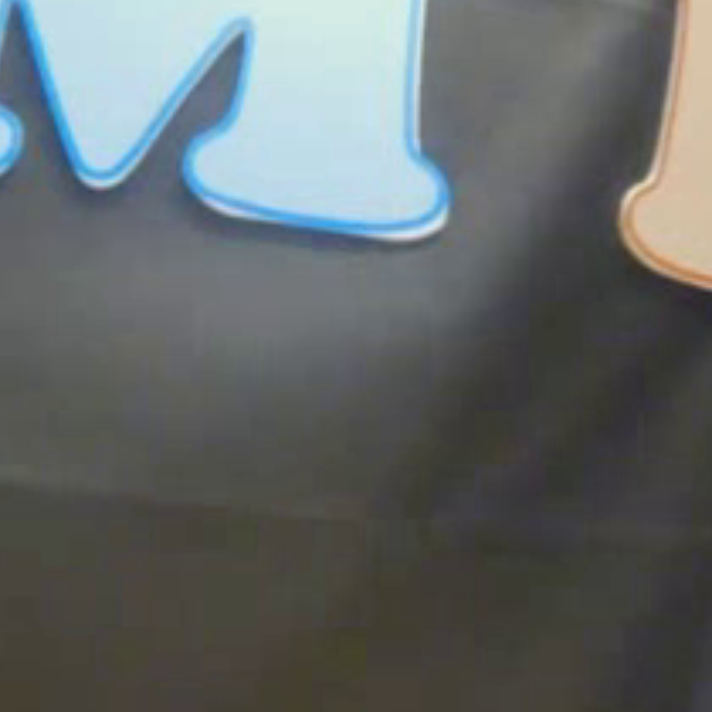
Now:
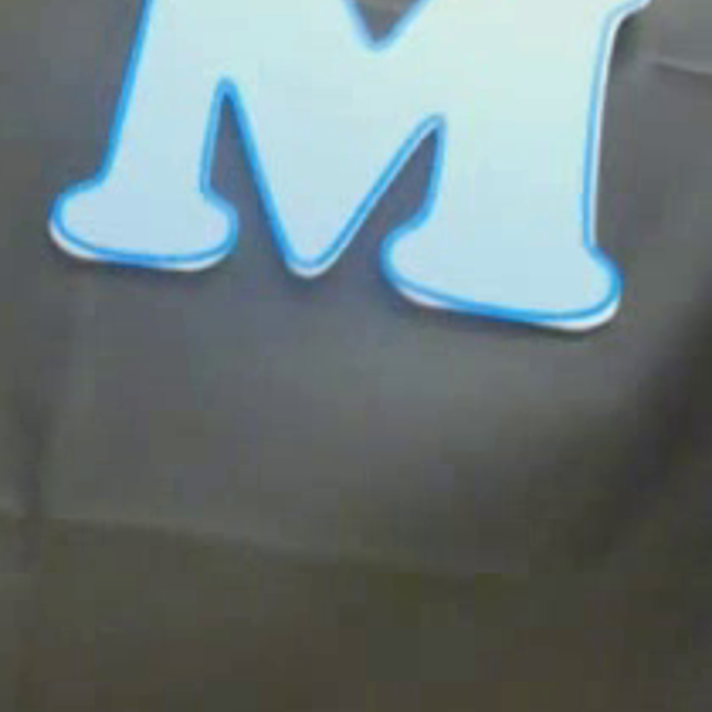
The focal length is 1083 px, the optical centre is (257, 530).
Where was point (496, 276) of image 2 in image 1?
[310, 183]
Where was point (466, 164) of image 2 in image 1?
[274, 68]
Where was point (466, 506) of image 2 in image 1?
[282, 448]
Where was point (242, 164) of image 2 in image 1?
[29, 72]
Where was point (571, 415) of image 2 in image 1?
[398, 335]
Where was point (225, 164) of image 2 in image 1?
[11, 73]
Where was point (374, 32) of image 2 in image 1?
out of view
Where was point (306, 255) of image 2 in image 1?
[99, 166]
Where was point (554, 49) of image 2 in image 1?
out of view
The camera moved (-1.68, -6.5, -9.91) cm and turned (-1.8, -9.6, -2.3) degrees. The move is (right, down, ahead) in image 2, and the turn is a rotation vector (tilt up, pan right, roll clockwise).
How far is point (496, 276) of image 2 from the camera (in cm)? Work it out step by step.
Same point in image 1: (310, 183)
Lens distortion: too large to triangulate
Depth ~ 80.2 cm
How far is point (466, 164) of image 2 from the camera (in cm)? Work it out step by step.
Same point in image 1: (274, 68)
Lens distortion: too large to triangulate
Depth ~ 78.3 cm
